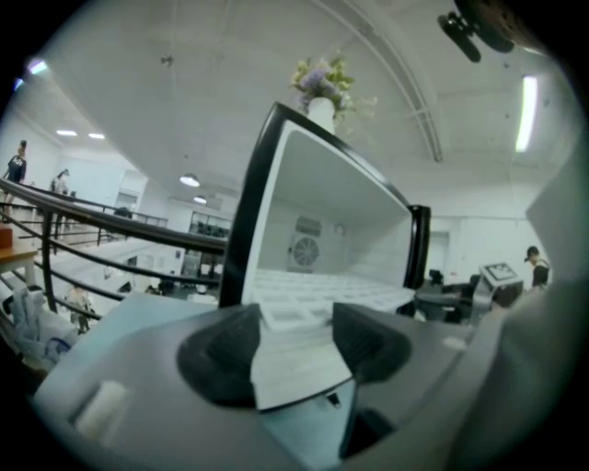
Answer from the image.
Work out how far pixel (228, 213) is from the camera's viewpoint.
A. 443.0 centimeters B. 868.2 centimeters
A
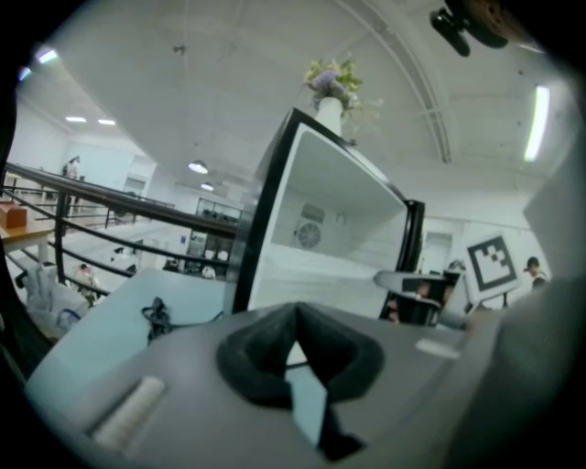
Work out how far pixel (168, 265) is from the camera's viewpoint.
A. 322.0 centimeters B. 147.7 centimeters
A
